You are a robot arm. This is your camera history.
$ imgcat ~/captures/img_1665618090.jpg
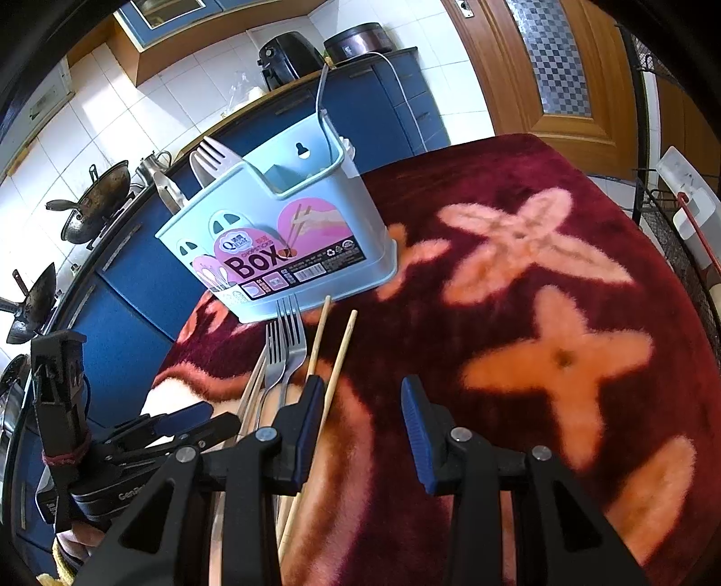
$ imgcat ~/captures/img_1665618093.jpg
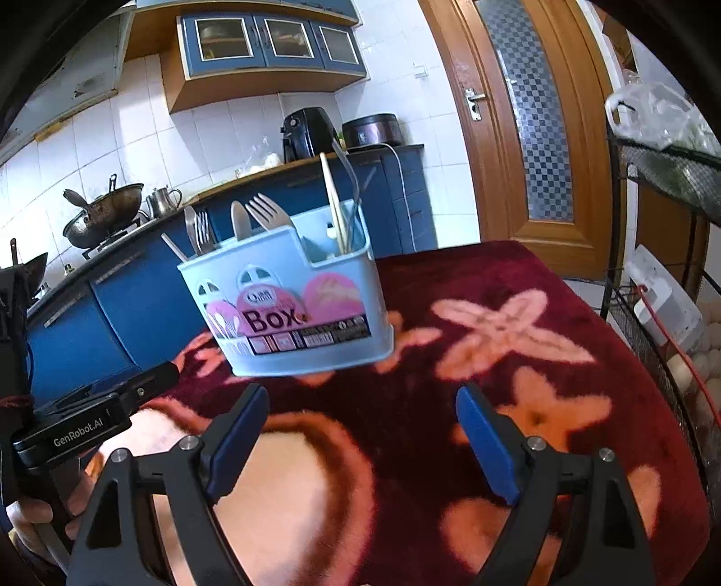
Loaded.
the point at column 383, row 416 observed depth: 19.0cm.
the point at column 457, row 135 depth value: 120.3cm.
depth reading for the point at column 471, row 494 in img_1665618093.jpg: 11.9cm.
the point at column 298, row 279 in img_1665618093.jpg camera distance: 22.2cm.
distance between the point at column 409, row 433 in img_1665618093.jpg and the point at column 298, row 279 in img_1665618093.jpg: 14.6cm.
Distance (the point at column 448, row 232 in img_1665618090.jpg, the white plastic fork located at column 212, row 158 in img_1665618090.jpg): 20.2cm.
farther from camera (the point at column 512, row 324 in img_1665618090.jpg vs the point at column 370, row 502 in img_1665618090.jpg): The point at column 512, row 324 in img_1665618090.jpg.
